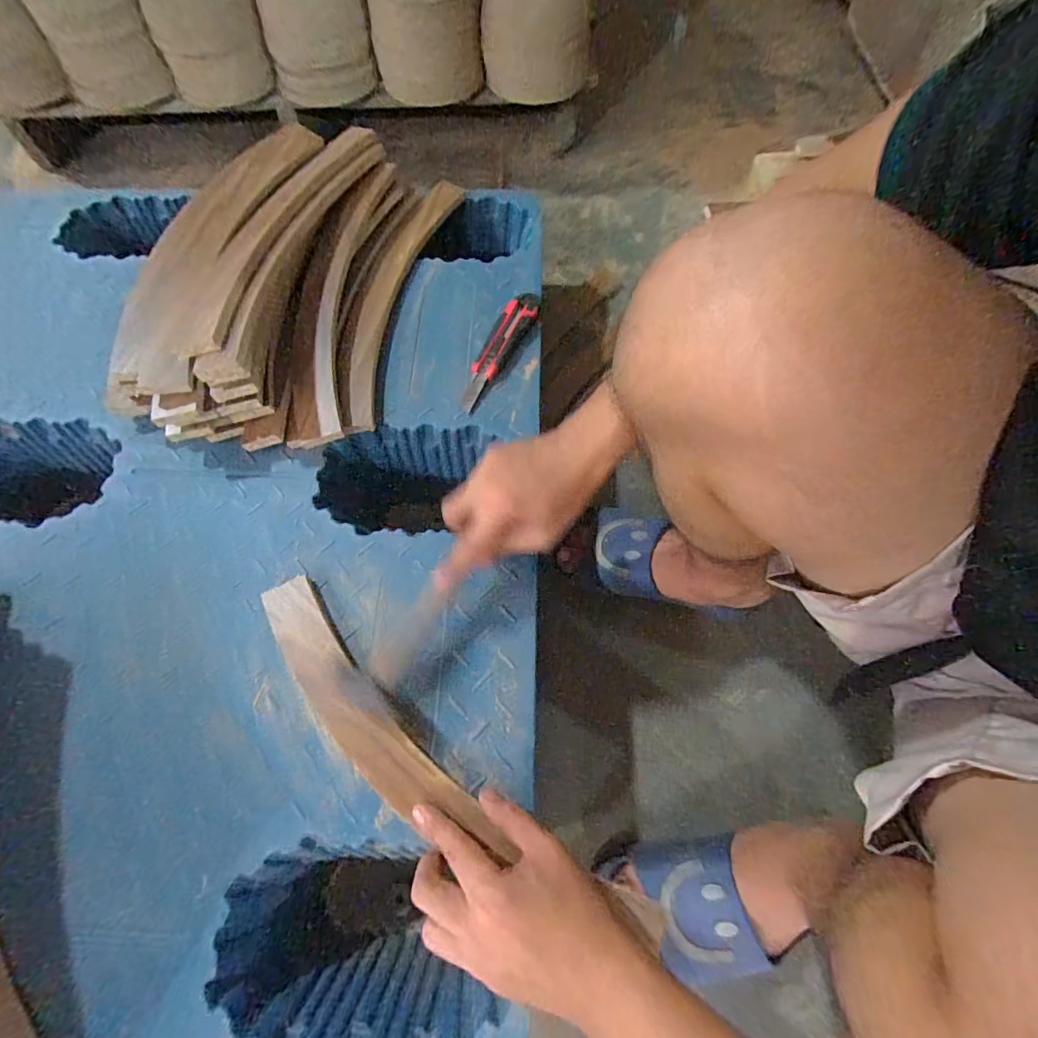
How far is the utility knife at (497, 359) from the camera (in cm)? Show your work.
Edge pixels: (538, 297), (462, 405)
Real size across the view ≈ 16.5 cm
Size in pixels = sqrt((538 - 462)^2 + (405 - 297)^2) = 132 px
Focal length ≈ 490 px
Distance from the camera = focal length * real size / size in pixels = 490 * 16.5 / 132 = 61.2 cm
